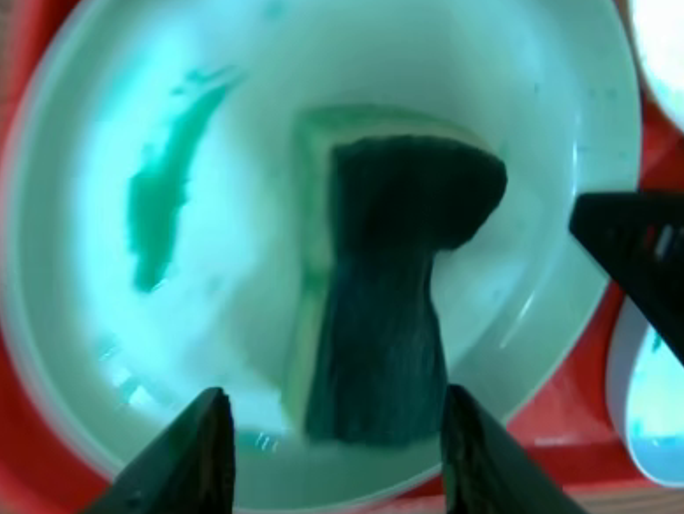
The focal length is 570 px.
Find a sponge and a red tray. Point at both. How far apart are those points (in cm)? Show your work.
Sponge: pixel (401, 178), depth ≈ 14.3 cm
Red tray: pixel (30, 470), depth ≈ 15.3 cm
Offset in the image plane ≈ 12.6 cm
Depth offset = 15.3 − 14.3 = 1.0 cm
Straight-line distance = √(offset in the image plane² + depth offset²) = √(12.6² + 1.0²) = 12.6 cm
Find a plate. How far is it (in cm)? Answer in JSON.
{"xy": [417, 2], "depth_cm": 15.7}
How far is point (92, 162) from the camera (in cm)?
13.8
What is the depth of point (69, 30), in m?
0.125
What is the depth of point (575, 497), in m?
0.285
